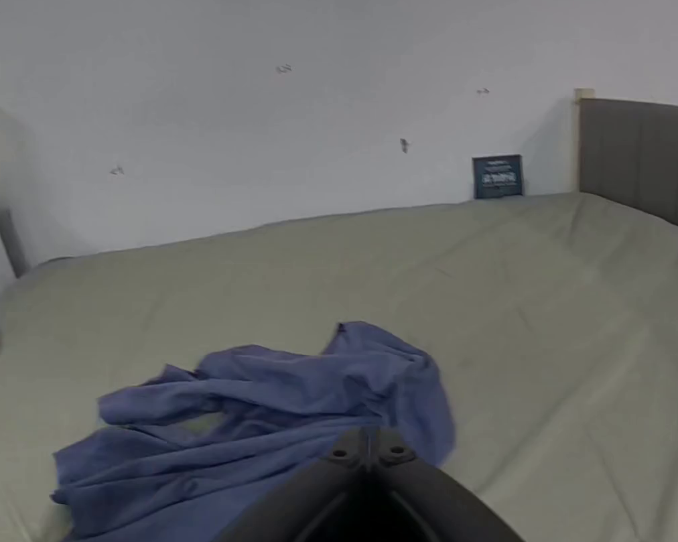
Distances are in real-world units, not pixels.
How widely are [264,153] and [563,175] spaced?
102.1 cm

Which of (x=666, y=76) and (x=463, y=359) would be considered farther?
(x=666, y=76)

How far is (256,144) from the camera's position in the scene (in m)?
1.14

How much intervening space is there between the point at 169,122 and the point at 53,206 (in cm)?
62.1

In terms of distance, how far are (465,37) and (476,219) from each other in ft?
1.97

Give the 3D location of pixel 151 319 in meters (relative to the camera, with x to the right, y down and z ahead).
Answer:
(-0.364, 0.092, 0.678)

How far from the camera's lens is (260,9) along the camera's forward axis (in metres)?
0.97

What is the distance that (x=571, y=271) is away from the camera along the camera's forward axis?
594mm

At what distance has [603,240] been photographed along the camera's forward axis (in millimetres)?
663

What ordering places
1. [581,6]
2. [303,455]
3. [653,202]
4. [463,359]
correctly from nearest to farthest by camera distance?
[303,455] → [463,359] → [653,202] → [581,6]

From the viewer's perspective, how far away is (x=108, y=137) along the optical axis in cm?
112.1

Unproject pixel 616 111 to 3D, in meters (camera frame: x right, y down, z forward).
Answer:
(0.754, -0.444, 0.797)

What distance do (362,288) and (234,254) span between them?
1.392 feet

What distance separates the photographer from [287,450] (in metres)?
0.36

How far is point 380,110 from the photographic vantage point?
109.7cm

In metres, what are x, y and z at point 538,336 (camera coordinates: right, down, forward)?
(0.271, 0.090, 0.465)

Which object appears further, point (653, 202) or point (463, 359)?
point (653, 202)

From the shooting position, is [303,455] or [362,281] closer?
[303,455]

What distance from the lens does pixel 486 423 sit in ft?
1.19

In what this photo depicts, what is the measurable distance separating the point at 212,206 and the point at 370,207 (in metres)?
0.52

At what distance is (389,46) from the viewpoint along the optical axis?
1.01 meters

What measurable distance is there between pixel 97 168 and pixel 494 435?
1.42 m

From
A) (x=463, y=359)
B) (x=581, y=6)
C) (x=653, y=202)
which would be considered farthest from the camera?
(x=581, y=6)
